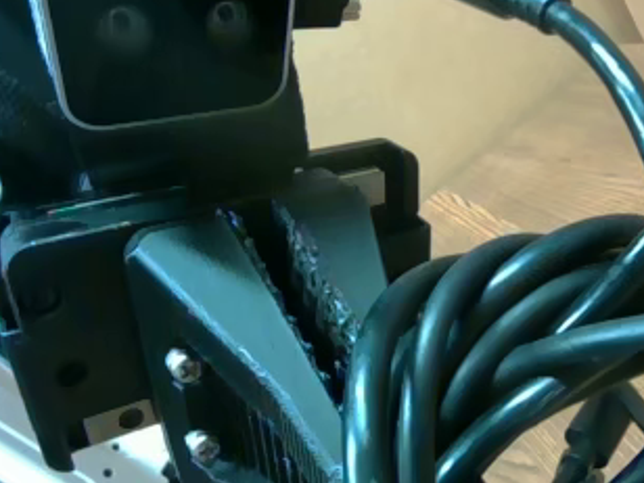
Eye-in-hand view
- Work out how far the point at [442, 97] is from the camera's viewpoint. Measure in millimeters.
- approx. 1024 mm
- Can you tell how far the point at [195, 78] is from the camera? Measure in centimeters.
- approx. 13.3 cm
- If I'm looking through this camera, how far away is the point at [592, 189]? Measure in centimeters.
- approx. 74.8 cm
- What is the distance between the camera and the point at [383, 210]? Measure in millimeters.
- approx. 179 mm
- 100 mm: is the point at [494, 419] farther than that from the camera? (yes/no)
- no
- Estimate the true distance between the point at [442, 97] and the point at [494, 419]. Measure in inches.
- approx. 38.8 in
